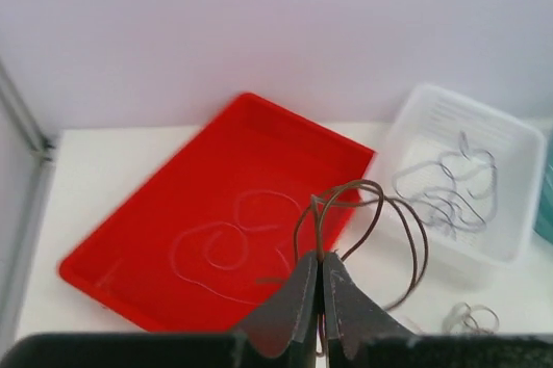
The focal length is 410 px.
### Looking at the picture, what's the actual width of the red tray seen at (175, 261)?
approx. 23.9 centimeters

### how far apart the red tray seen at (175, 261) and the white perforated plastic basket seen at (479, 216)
approx. 53.0 centimeters

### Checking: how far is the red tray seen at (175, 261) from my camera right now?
approx. 61.5 centimeters

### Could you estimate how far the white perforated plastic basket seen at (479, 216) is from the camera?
approx. 74.8 centimeters

